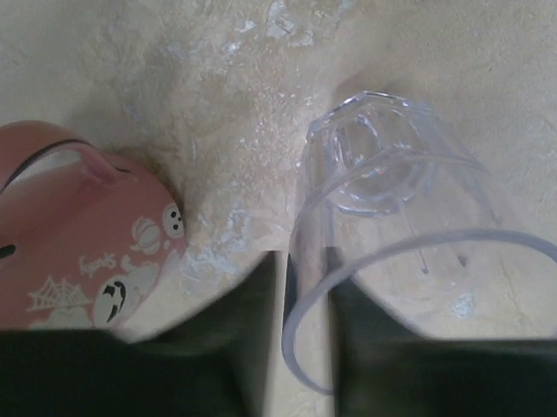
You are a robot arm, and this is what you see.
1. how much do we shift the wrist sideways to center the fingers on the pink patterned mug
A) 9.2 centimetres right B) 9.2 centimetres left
B
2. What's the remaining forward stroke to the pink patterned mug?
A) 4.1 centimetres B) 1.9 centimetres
B
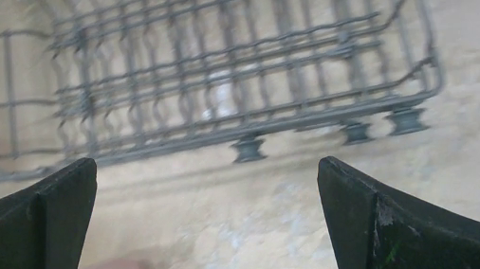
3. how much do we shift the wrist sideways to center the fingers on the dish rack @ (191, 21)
1.9 centimetres left
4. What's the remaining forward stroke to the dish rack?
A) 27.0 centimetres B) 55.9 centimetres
A
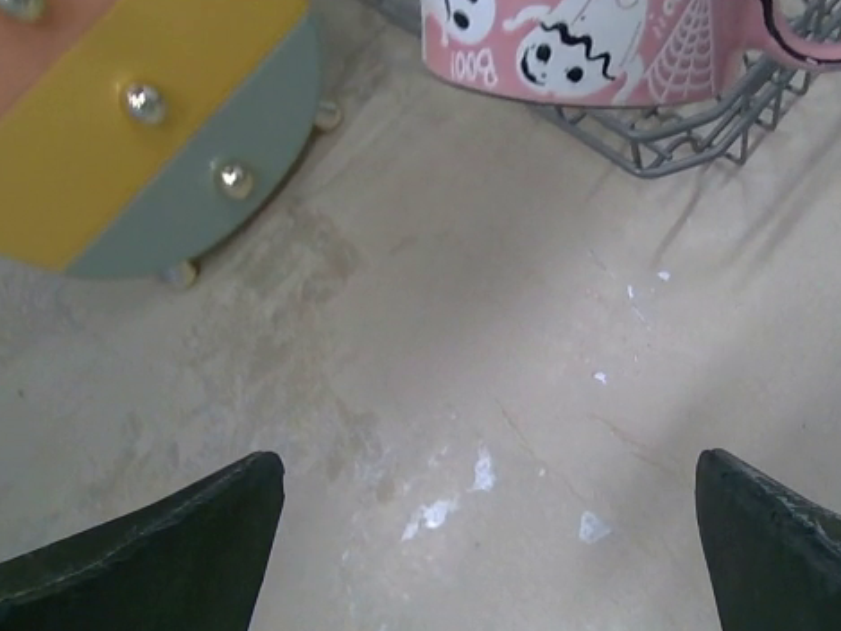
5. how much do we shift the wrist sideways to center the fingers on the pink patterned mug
1.6 centimetres right
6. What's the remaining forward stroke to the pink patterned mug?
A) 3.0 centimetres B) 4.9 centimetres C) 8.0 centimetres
C
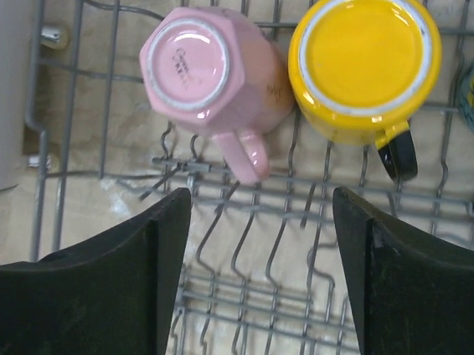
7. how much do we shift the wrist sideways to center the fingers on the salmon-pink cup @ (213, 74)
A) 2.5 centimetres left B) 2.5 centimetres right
A
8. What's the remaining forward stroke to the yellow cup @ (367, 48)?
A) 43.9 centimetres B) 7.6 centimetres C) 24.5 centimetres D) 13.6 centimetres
B
